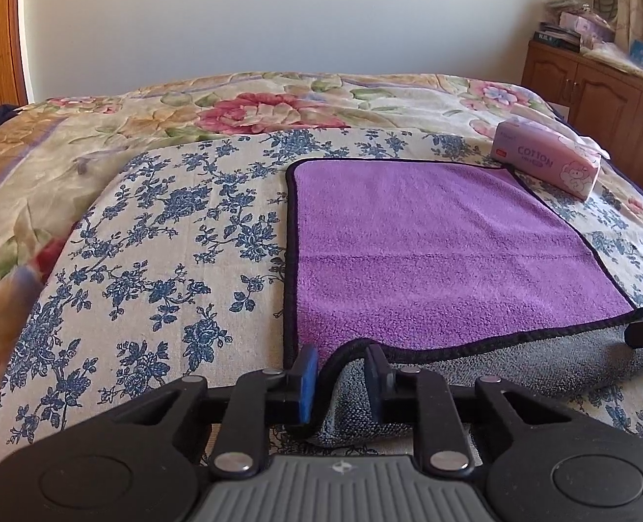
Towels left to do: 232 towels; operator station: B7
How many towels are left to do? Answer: There are 232 towels left to do.
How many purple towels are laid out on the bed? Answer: Just one
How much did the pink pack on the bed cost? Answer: The photo can't tell me what the pink pack cost.
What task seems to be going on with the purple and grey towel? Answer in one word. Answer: Folding
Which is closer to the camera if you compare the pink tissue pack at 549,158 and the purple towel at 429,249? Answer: The purple towel.
